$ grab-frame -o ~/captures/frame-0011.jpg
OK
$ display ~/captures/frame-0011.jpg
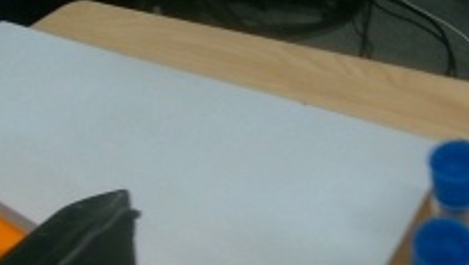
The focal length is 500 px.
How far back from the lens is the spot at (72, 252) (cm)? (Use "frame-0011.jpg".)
7.1
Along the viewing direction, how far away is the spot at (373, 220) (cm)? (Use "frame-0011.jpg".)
28.0
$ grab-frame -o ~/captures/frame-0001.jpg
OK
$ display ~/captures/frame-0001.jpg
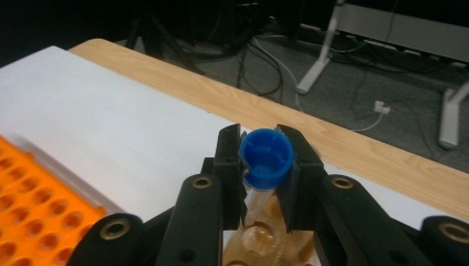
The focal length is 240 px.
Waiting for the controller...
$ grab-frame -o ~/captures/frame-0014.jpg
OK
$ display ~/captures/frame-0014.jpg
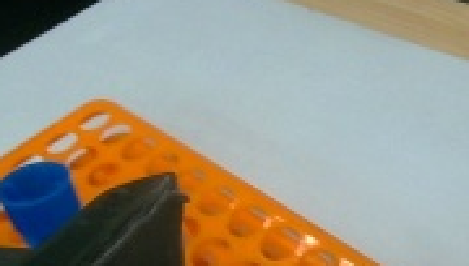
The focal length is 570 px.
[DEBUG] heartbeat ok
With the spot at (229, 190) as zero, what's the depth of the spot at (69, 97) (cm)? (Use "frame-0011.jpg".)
13.0
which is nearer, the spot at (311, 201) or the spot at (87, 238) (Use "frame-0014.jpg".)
spot at (87, 238)
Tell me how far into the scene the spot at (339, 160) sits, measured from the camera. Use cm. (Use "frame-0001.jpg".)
34.1
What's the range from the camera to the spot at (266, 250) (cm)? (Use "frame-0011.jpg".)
28.2
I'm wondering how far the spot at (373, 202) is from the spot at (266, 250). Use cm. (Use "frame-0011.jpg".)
7.1
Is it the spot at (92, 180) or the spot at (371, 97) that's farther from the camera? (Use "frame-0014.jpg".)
spot at (371, 97)
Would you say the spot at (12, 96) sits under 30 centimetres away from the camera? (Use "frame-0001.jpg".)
No
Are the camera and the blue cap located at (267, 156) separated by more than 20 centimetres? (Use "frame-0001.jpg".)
No
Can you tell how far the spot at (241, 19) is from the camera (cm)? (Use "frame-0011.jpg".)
163.6
